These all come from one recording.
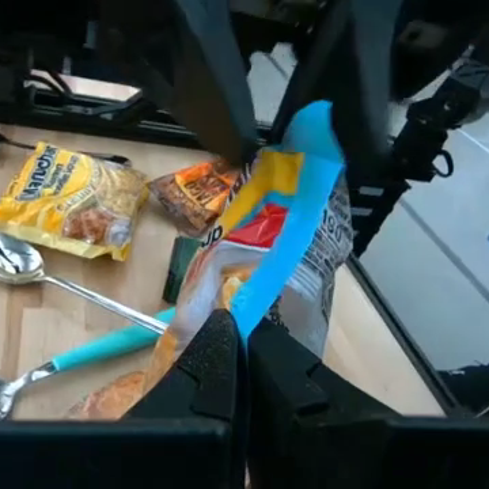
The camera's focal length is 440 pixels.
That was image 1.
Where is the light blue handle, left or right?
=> left
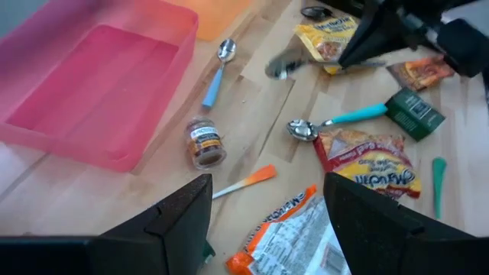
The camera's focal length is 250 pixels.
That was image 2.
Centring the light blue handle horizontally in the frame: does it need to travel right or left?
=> left
